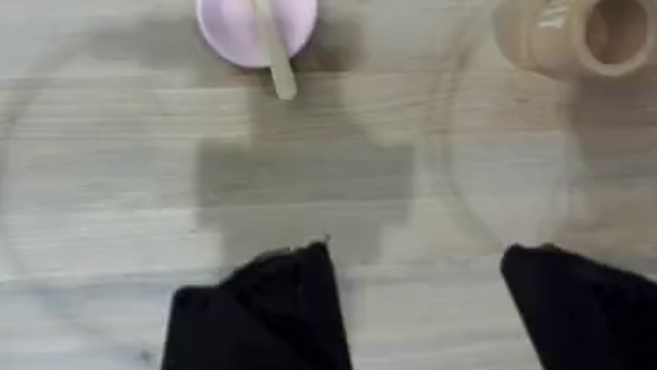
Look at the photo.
1. The spot at [161, 155] — depth? In inches, please.
Approx. 17.3 inches.
2. The spot at [100, 223] — depth? In inches, please.
Approx. 17.2 inches.
3. The spot at [504, 363] — depth? In inches, please.
Approx. 20.1 inches.
4. The spot at [380, 70] — depth? In inches, please.
Approx. 18.1 inches.
5. The spot at [2, 198] — depth? In inches, please.
Approx. 16.6 inches.
6. The spot at [383, 232] — depth? In inches, please.
Approx. 18.8 inches.
7. How much distance separates the camera from the spot at [116, 185]? In inches, please.
Approx. 17.1 inches.
